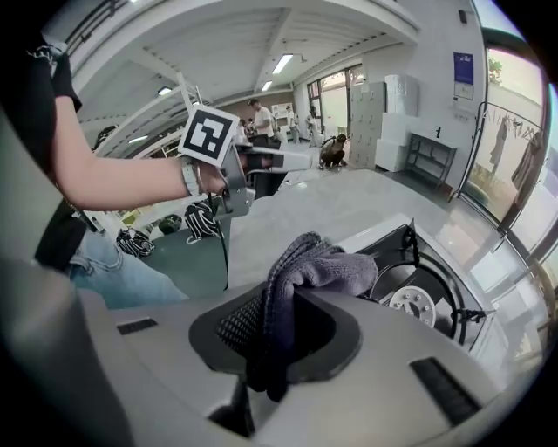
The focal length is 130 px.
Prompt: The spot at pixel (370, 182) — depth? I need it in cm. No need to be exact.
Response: Roughly 44 cm from the viewpoint.

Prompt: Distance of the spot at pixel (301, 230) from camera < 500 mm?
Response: Yes.

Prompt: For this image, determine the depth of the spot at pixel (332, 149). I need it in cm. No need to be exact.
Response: About 267 cm.

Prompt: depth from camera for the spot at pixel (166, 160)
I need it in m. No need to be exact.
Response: Its depth is about 0.16 m.

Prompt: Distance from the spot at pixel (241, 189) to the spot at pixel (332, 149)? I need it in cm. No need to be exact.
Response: I'd say 318 cm.

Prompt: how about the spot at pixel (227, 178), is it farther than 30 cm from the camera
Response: No.

